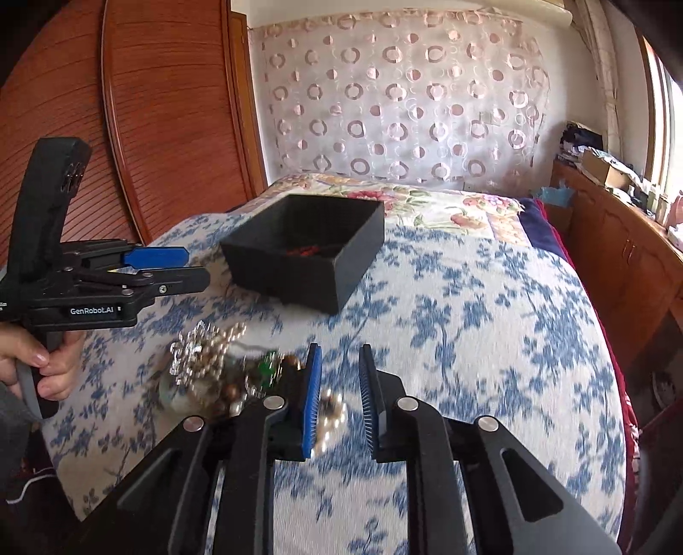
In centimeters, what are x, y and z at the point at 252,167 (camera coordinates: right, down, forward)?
(-50.0, -68.6, 133.2)

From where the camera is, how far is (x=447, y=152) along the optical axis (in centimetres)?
169.2

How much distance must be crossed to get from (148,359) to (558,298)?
420 mm

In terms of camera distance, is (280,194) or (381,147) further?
(381,147)

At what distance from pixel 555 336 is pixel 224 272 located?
14.17 inches

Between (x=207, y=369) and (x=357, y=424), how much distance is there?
12.1cm

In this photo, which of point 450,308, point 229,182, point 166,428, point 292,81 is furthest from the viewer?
point 292,81

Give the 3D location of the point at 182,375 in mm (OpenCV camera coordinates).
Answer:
(-128, 72, 179)

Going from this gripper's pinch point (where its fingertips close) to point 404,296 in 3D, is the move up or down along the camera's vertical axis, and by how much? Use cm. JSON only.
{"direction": "up", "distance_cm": 2.8}

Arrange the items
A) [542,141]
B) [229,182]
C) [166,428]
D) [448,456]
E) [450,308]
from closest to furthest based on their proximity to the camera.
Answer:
[448,456]
[166,428]
[450,308]
[229,182]
[542,141]

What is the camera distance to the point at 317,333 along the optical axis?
0.696 feet

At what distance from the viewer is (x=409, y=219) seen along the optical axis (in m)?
1.006

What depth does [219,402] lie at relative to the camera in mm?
157

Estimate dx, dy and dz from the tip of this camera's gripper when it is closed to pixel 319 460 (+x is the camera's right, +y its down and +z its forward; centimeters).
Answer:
(-1.3, 6.6, 0.3)

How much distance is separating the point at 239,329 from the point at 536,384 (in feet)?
0.819

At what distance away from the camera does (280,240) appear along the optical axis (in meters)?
0.318

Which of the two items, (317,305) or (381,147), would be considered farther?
(381,147)

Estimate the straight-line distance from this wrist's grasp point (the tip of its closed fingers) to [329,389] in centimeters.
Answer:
5.4

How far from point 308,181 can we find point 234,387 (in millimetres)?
1375

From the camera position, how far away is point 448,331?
7.88 inches

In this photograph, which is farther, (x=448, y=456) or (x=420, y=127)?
(x=420, y=127)

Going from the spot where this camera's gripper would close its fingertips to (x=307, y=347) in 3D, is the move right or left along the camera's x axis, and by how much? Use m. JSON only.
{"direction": "left", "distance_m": 0.026}

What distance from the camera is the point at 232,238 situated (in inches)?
9.88

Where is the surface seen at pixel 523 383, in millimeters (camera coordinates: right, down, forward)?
(135, 71, 151)

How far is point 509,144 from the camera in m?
1.433

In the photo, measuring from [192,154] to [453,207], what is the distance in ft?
3.931

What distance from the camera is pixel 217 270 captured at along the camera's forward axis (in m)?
0.303
